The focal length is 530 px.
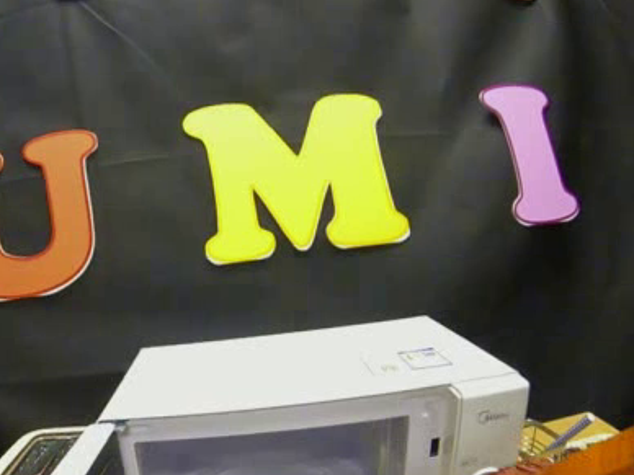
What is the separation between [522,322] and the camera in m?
0.92

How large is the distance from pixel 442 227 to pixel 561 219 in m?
0.27

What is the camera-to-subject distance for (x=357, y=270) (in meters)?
0.86

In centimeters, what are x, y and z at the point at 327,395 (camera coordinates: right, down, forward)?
(1.4, 15.1, 43.2)

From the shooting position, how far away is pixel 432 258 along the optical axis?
2.886 ft

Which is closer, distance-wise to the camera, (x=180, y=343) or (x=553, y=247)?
(x=180, y=343)

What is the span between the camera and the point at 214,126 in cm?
81.6

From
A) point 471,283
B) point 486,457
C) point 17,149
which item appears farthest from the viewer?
point 471,283

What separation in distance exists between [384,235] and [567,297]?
406 millimetres

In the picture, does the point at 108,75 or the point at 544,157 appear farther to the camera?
the point at 544,157

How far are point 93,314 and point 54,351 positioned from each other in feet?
0.30

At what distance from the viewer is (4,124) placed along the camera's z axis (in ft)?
2.36

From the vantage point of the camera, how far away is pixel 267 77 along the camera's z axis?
0.85 m

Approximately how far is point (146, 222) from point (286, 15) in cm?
49.0

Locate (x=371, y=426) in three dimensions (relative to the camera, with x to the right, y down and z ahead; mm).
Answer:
(74, 237, 565)

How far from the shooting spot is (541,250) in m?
0.92

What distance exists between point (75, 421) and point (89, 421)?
21mm

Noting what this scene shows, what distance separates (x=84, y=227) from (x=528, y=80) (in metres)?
0.88

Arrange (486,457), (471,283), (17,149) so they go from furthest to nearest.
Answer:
(471,283) → (17,149) → (486,457)

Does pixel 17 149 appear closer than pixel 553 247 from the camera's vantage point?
Yes

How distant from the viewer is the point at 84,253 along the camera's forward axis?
73.3 centimetres

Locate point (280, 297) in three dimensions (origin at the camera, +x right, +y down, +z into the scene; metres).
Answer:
(-0.058, 0.108, 0.824)

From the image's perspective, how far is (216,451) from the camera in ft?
1.97
